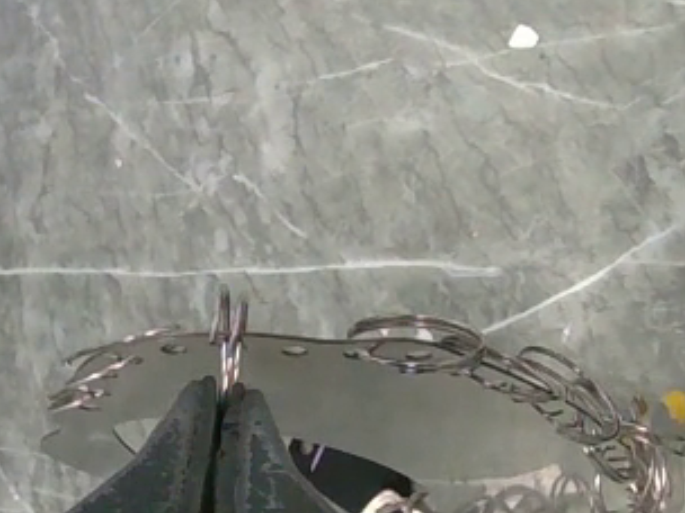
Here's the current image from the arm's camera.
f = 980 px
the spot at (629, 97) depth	0.31 meters
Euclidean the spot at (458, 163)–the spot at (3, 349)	0.22 meters
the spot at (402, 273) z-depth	0.33 meters
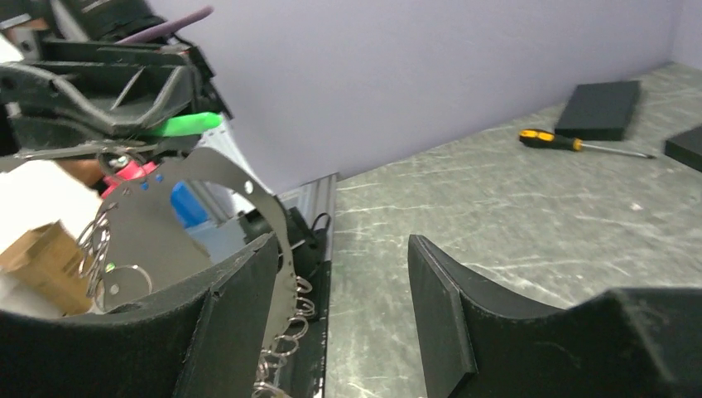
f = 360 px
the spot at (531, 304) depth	0.07 meters
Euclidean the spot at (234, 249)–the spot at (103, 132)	0.60 meters
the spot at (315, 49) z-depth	0.67 meters
